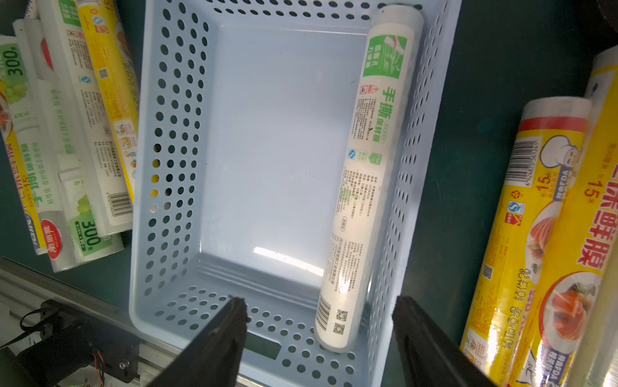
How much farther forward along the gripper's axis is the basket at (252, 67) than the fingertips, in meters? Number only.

0.231

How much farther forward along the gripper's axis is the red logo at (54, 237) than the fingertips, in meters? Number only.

0.172

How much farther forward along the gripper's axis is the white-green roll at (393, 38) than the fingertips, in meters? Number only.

0.159

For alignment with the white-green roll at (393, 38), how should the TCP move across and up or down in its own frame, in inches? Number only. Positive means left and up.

(-2.5, 4.5)

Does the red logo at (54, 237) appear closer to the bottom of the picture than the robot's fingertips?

no

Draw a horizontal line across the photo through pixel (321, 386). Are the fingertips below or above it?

above

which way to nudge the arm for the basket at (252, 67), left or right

left

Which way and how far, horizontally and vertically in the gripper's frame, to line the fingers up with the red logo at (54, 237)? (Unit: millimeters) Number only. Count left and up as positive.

(358, -98)

